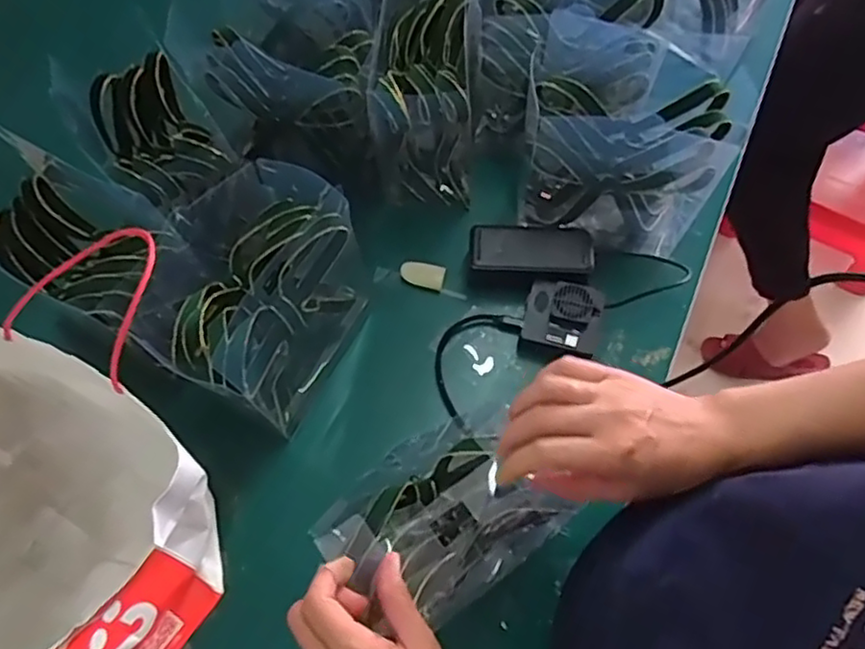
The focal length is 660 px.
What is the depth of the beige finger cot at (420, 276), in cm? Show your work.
Opposite edges: (399, 269), (444, 280)
Physical size ≈ 5.0 cm
Size in pixels = √((444 - 399)² + (280 - 269)²) = 46 px
Distance = focal length · physical size / size in pixels = 660 · 5.0 / 46 = 71.7 cm
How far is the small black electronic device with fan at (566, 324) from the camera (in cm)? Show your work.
Opposite edges: (524, 312), (600, 326)
Physical size ≈ 8.0 cm
Size in pixels = √((600 - 524)² + (326 - 312)²) = 77 px
Distance = focal length · physical size / size in pixels = 660 · 8.0 / 77 = 68.6 cm
